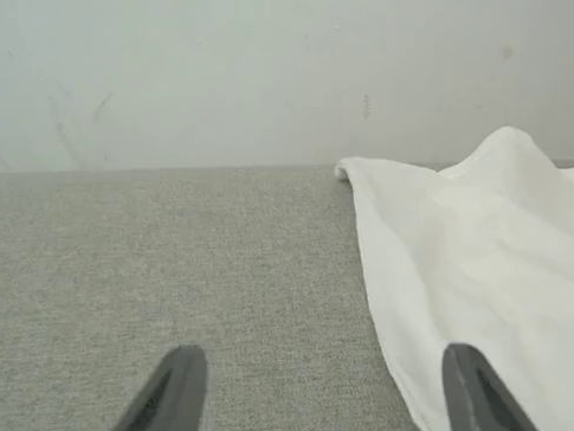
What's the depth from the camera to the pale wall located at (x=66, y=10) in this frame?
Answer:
Close to 486 millimetres.
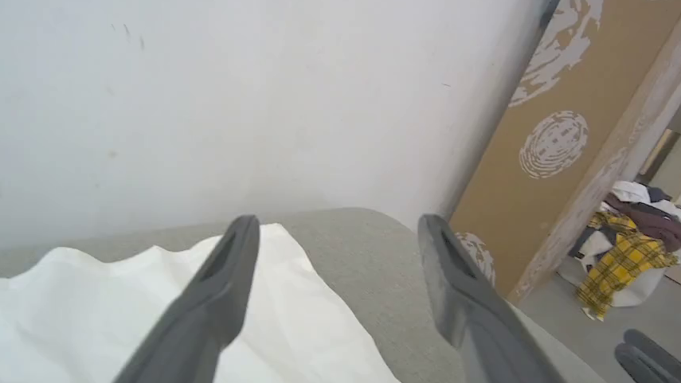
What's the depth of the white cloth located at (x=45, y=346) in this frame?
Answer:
Close to 285 millimetres.
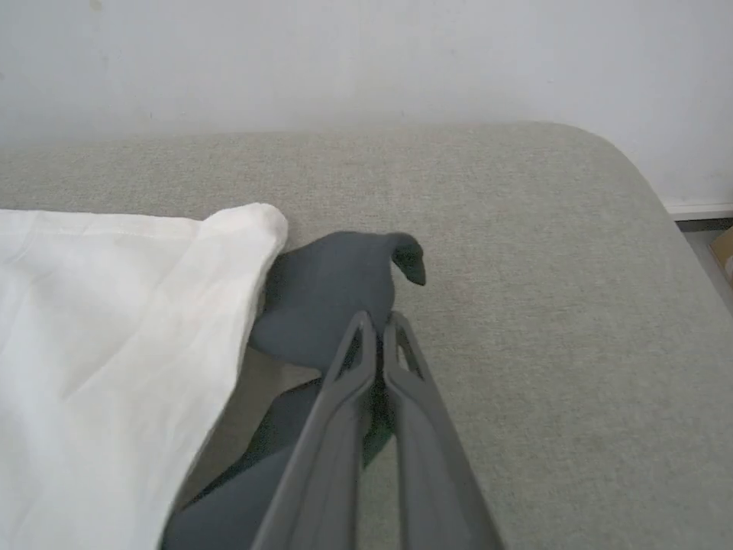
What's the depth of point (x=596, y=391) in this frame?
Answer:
Close to 194 millimetres.
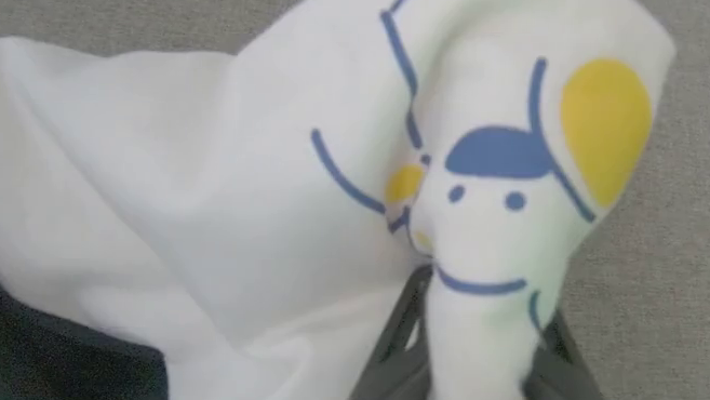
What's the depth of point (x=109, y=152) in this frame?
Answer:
Close to 107 millimetres.
